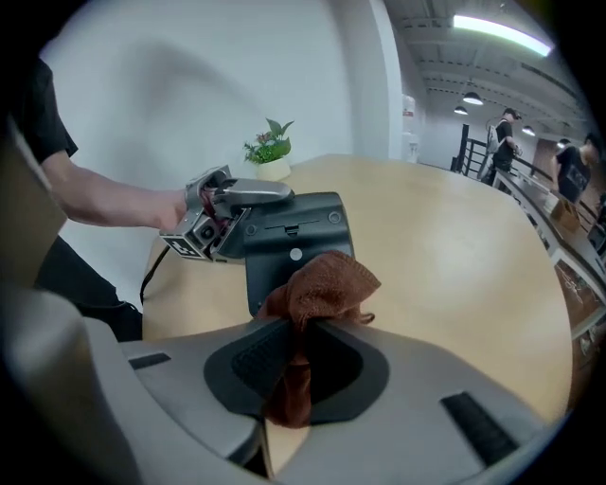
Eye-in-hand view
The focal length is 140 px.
Could you work out the distance between point [353, 213] and point [340, 191]?
1. 3.0 inches 2. 6.8 inches 3. 4.5 inches
3
Depth to point [340, 191], please.
1. 14.3 inches 2. 28.1 inches 3. 55.5 inches
1
What's the camera's distance to point [358, 243]?
1. 8.3 inches 2. 4.1 inches
1
Give me the range from the camera to point [255, 133].
1. 12.1 inches 2. 20.2 inches 3. 7.3 inches
2
Figure out whether point [230, 287] or point [343, 168] is nearer the camera.
1. point [343, 168] 2. point [230, 287]
2
